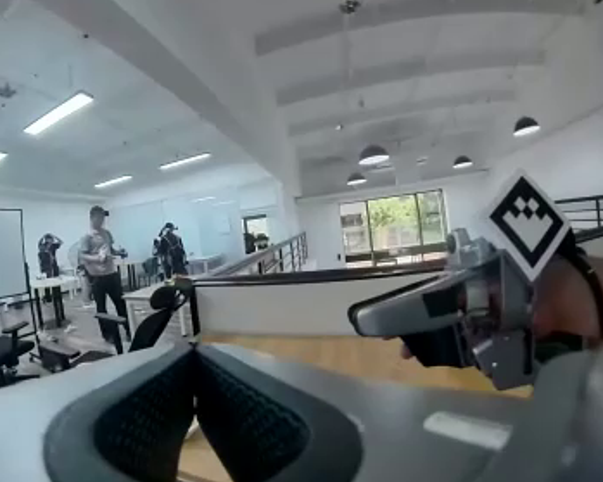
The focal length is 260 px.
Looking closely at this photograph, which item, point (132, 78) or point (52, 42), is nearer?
point (52, 42)

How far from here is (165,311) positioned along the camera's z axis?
1159mm

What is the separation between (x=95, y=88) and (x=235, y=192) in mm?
3849

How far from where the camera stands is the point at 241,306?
4.047ft

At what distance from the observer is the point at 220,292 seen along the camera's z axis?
1241mm

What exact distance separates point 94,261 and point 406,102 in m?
6.793

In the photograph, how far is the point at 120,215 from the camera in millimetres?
5676

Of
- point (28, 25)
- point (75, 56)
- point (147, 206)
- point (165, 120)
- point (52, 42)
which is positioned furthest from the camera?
point (147, 206)

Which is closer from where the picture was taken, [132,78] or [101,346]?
[101,346]

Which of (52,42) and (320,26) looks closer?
(52,42)

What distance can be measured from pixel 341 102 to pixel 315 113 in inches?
23.92

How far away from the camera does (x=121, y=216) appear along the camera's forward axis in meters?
5.699

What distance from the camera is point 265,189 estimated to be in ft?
20.312

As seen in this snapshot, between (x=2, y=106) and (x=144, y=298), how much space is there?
150.94 inches

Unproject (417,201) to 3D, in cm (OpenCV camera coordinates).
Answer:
(308.6, -99.4, 718.7)

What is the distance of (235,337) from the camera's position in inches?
45.69

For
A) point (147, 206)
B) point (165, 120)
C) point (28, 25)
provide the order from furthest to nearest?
point (147, 206)
point (165, 120)
point (28, 25)

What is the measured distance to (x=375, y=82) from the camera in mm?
4604

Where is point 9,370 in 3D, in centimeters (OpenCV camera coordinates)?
(-227.0, 121.7, 114.9)

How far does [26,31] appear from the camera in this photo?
118.9 cm

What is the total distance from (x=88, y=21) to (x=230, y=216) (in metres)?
5.570

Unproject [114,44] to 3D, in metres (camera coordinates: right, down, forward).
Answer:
(-0.740, -0.896, 0.761)

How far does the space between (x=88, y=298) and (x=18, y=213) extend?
57.74 inches
